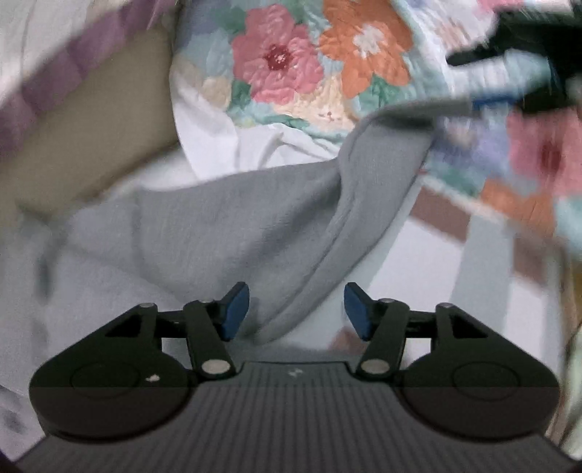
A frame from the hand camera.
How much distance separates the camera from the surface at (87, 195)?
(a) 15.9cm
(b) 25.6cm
b
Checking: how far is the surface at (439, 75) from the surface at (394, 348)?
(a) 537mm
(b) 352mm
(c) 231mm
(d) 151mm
b
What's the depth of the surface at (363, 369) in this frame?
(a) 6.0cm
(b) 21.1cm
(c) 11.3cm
a
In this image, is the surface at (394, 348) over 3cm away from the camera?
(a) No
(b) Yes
b
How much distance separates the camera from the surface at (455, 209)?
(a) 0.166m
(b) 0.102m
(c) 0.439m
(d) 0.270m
d
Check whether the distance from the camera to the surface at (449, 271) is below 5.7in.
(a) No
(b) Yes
a
